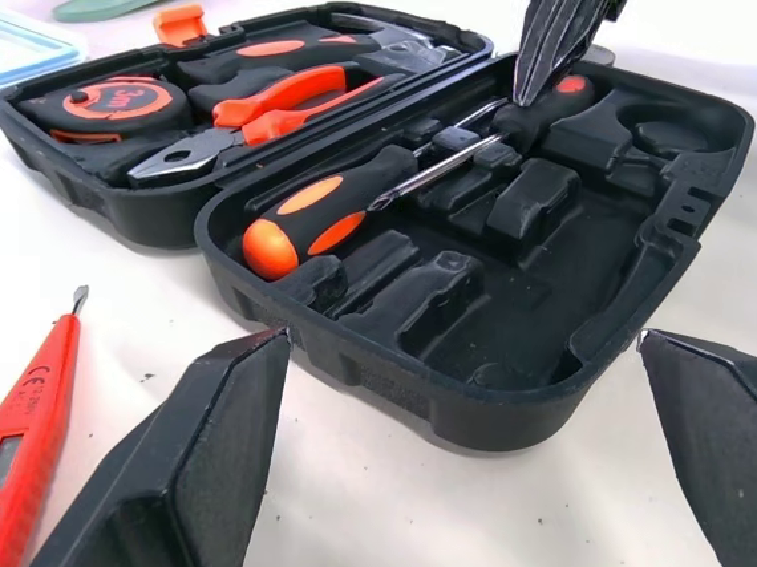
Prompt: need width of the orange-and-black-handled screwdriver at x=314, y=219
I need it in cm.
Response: Around 2.2 centimetres, I'd say.

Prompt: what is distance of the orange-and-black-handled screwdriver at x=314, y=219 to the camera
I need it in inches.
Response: 7.2 inches or so.

